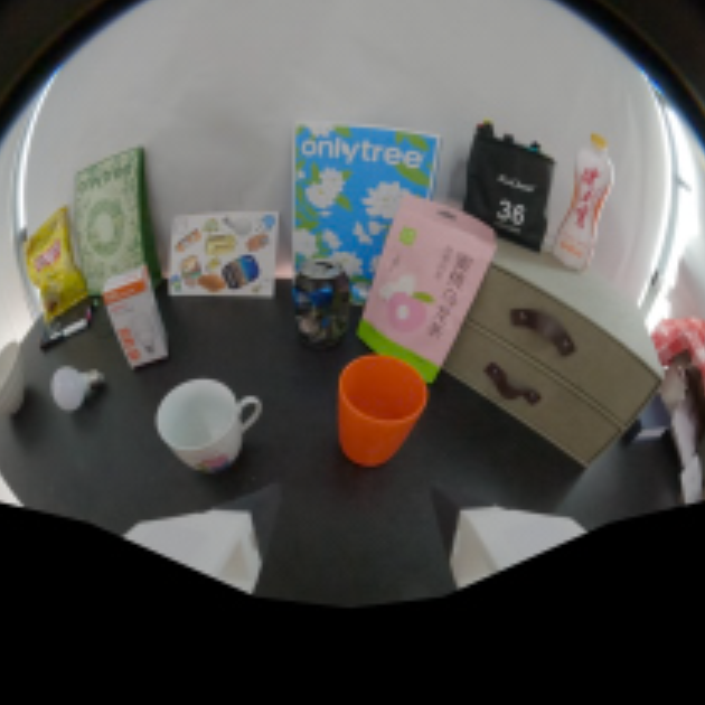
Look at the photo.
The point at <354, 152> is how far from the dark table at <528, 471>? A rough figure will do.
about 45 centimetres
The point at <206, 266> is it farther from camera than the pink packet at <424, 287>? (yes/no)
yes
What is the distance between the camera and the dark table at <528, 471>? A rough figure will do.
about 27 centimetres
